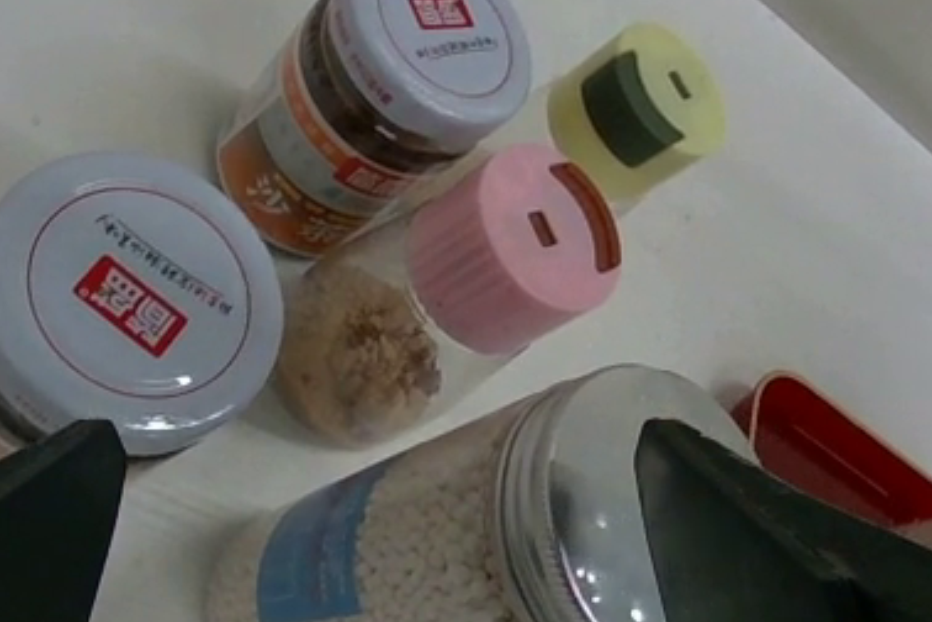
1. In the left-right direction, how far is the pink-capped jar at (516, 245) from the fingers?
3.1 cm to the right
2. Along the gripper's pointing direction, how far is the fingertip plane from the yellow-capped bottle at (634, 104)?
14.6 cm
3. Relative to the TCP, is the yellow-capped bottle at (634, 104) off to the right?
yes
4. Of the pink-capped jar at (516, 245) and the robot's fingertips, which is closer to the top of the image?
the pink-capped jar at (516, 245)
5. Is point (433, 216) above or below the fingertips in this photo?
above
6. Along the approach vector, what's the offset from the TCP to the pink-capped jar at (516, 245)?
8.1 cm
